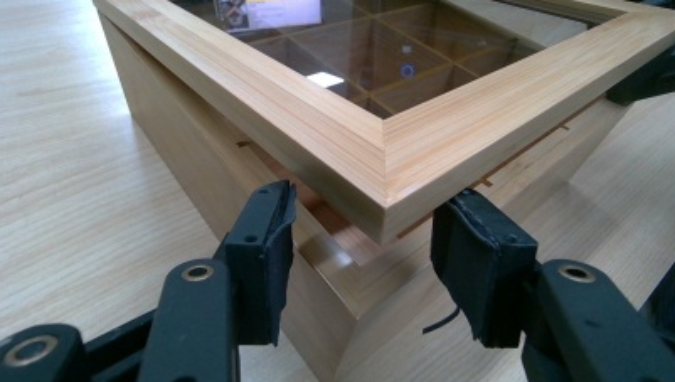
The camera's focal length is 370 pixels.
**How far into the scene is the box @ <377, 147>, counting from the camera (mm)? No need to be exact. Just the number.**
84

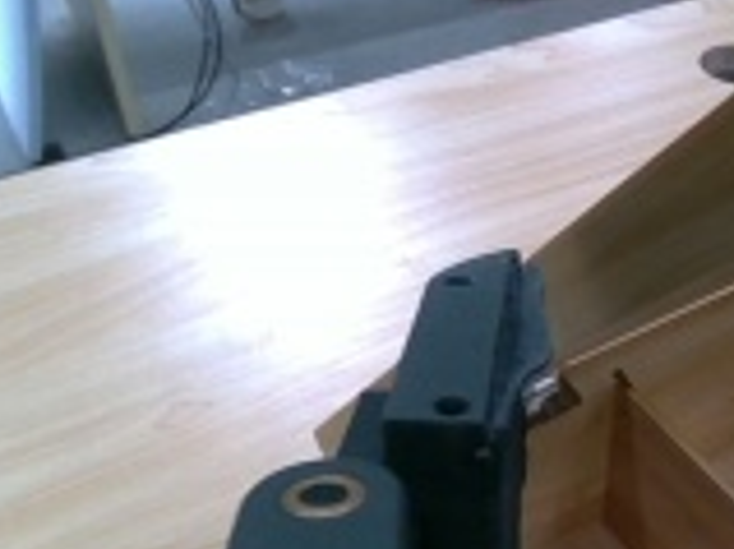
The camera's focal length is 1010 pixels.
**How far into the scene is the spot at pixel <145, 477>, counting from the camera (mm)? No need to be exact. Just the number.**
360

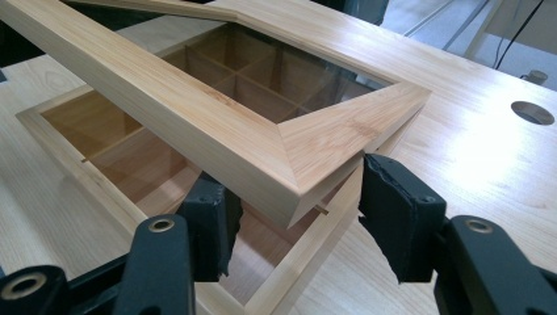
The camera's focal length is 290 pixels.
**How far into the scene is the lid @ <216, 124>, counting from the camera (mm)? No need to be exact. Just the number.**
84

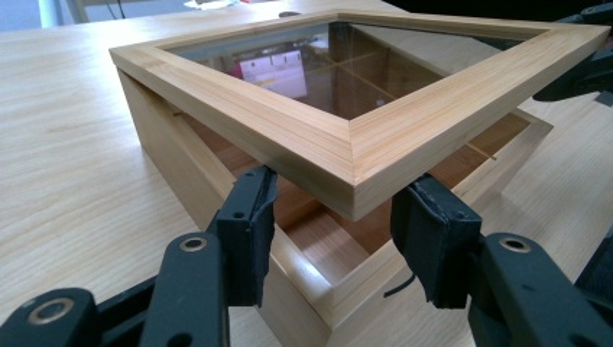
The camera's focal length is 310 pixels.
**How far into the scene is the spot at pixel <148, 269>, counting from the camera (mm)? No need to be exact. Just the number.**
197

